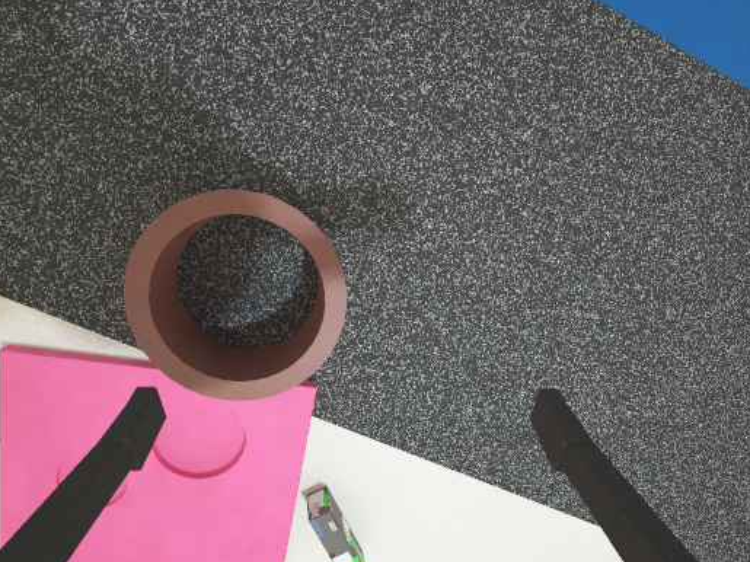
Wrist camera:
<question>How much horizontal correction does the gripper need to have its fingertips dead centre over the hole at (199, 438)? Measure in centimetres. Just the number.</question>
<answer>10.3</answer>
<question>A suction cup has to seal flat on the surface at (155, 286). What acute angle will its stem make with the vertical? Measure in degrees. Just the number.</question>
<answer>89</answer>
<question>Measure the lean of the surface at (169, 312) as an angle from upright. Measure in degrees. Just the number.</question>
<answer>0</answer>
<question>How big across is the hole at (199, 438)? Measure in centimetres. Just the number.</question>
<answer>5.3</answer>
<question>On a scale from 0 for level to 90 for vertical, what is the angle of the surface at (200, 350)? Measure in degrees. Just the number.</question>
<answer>90</answer>
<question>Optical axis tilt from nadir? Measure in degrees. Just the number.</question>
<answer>15</answer>
